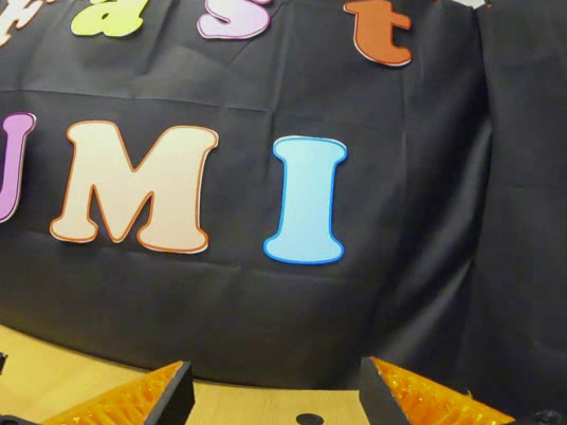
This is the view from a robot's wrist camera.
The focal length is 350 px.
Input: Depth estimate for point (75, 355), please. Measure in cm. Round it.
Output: 63 centimetres.
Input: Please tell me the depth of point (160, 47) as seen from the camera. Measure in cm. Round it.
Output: 74 centimetres.
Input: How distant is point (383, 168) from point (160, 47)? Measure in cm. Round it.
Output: 67 centimetres.
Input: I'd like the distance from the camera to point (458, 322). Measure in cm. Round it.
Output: 82 centimetres.
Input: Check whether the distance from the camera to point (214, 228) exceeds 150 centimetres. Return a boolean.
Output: False
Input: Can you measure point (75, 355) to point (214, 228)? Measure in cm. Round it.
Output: 50 centimetres.
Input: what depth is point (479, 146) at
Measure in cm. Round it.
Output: 84 centimetres.
